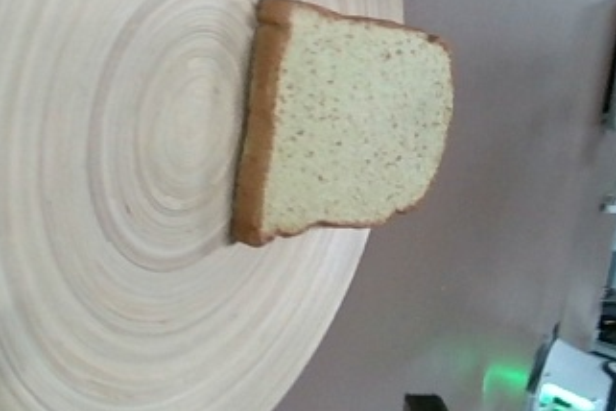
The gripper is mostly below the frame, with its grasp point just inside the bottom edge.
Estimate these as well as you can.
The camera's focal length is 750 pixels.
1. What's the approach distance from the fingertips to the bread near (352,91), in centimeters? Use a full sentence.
In the pointing direction, the distance still to close between the jaws and the bread near (352,91) is 21.3 centimeters.
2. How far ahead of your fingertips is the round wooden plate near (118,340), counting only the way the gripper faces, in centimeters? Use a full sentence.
Moving straight along its axis, the tool tip reaches the level of the round wooden plate near (118,340) after 12.9 centimeters.
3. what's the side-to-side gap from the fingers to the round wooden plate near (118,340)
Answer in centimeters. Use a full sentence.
The sideways correction needed to align the end effector with the round wooden plate near (118,340) is 3.5 centimeters to the left.
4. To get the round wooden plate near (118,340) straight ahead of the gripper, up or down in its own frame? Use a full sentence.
In the tool frame, the vertical direction toward the round wooden plate near (118,340) is down.
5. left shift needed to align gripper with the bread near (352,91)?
no
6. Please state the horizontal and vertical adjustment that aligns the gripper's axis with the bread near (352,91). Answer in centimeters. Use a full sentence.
To center the bread near (352,91) on the tool axis, the gripper moves 6.9 centimeters to the right and 6.2 centimeters up.
